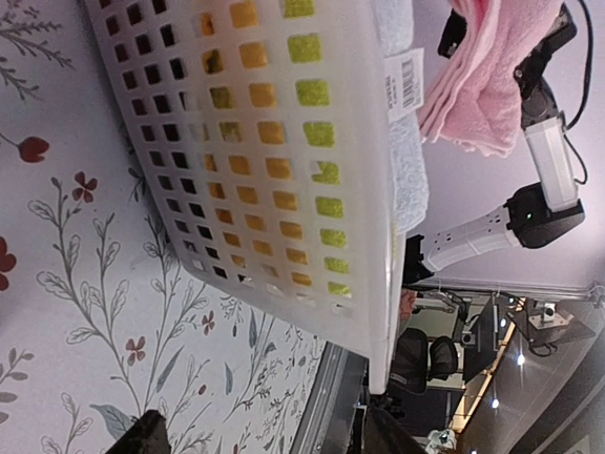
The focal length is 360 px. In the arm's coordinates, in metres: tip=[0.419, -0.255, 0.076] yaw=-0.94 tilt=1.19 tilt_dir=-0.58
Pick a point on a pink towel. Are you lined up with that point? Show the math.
Pink towel: pixel (471, 109)
Where the gripper would land if it went straight down: (87, 369)
Offset right in the image ≈ 0.188 m
Offset up in the image ≈ 0.136 m
Image right, in the arm's axes = (cos(yaw), sin(yaw)) = (cos(-0.94), sin(-0.94)) = (0.590, -0.808)
Image up, in the arm's axes = (-sin(yaw), cos(yaw)) = (0.808, 0.590)
Move = offset right × image right + offset up × image up = 0.188 × (0.590, -0.808) + 0.136 × (0.808, 0.590) = (0.221, -0.072) m
Goal = tip + move = (0.419, -0.255) + (0.221, -0.072) = (0.640, -0.327) m
Length of the move = √(0.221² + (-0.072)²) = 0.232 m
Lined up (within 0.02 m)? 0.232 ≥ 0.02, so no
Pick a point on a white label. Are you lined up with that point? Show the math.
White label: pixel (405, 97)
Where the gripper would land if it went straight down: (87, 369)
Offset right in the image ≈ 0.087 m
Offset up in the image ≈ 0.114 m
Image right, in the arm's axes = (cos(yaw), sin(yaw)) = (cos(-0.94), sin(-0.94)) = (0.590, -0.808)
Image up, in the arm's axes = (-sin(yaw), cos(yaw)) = (0.808, 0.590)
Move = offset right × image right + offset up × image up = 0.087 × (0.590, -0.808) + 0.114 × (0.808, 0.590) = (0.143, -0.003) m
Goal = tip + move = (0.419, -0.255) + (0.143, -0.003) = (0.562, -0.258) m
Length of the move = √(0.143² + (-0.003)²) = 0.143 m
Lined up (within 0.02 m)? 0.143 ≥ 0.02, so no
